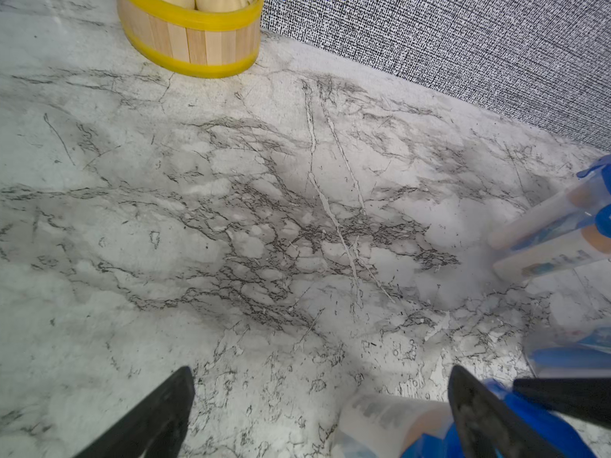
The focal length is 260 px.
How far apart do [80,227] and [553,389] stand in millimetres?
315

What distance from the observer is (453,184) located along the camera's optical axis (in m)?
0.359

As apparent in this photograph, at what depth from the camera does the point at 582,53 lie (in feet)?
1.347

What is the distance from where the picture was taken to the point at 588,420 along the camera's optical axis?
0.098m

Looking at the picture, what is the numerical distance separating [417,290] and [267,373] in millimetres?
173

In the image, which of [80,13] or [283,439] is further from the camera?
[80,13]

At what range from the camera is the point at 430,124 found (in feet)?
1.312

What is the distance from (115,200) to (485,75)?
1.895 feet

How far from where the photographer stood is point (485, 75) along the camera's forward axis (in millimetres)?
445

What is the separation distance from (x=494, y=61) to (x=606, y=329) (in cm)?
41.2

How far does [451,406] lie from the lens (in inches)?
3.45

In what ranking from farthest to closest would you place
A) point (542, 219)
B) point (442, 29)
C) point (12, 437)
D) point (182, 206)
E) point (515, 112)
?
point (515, 112) > point (442, 29) > point (542, 219) > point (182, 206) > point (12, 437)

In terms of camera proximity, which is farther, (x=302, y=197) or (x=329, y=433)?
(x=302, y=197)

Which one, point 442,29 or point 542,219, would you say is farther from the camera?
point 442,29

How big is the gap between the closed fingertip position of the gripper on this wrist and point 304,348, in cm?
13.4

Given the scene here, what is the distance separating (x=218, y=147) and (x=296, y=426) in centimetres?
25.3

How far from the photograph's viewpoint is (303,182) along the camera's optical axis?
28.9 cm

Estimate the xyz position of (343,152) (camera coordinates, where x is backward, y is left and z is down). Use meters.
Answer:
(-0.325, -0.049, -0.090)

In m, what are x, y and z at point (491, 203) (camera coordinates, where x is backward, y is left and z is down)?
(-0.366, -0.273, -0.035)

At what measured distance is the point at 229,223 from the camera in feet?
0.811

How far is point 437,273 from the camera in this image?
28.9 centimetres

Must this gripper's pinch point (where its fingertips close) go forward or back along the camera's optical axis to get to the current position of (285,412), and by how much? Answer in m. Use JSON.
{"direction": "forward", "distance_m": 0.103}

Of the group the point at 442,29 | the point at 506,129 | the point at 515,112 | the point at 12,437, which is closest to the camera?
the point at 12,437

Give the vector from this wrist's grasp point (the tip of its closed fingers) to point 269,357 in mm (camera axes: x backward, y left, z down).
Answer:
(-116, 33, 47)

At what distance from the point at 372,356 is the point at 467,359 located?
0.110m

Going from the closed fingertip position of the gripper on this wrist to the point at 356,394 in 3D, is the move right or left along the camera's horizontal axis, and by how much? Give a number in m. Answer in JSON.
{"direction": "right", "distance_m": 0.040}

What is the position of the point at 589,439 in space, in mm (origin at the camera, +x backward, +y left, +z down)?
(-256, -302, 210)
